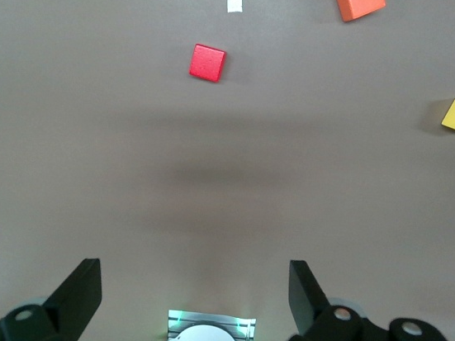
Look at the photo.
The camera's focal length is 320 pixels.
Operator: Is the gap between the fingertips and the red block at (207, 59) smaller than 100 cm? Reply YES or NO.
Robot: YES
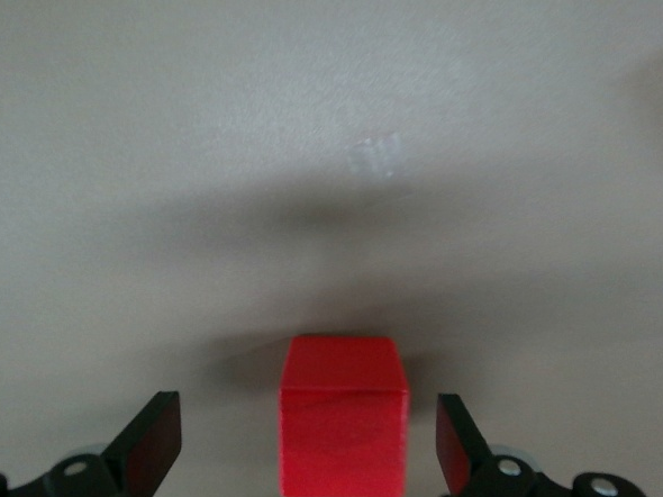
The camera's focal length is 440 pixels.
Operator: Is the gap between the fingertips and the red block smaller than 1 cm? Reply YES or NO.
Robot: NO
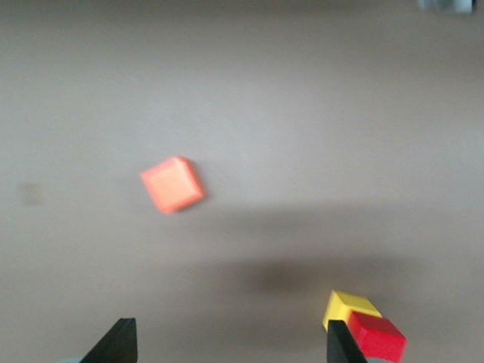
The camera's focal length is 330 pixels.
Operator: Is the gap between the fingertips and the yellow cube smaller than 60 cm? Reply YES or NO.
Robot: YES
